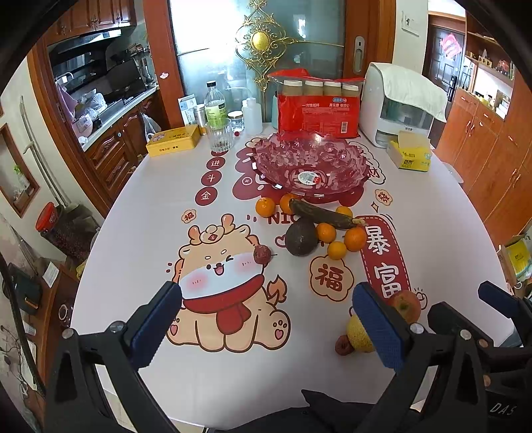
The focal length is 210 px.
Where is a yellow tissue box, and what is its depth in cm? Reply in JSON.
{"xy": [180, 139], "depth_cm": 58.7}
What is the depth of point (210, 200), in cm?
46.2
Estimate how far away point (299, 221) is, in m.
0.354
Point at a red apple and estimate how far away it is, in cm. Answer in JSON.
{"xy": [405, 301], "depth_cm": 24.1}
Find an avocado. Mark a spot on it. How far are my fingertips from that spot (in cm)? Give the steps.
Where the fingertips would meet: at (264, 279), depth ≈ 13.1 cm
Avocado: at (302, 236), depth ≈ 33.2 cm
Forward = object depth − fingertip depth = 33.2 − 13.1 = 20.1 cm
Right of the fingertips ≈ 6.2 cm
Down from the fingertips ≈ -1.7 cm
Total distance = √(forward² + right² + down²) = √(20.1² + 6.2² + (-1.7)²) = 21.1 cm
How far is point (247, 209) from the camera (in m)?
0.439
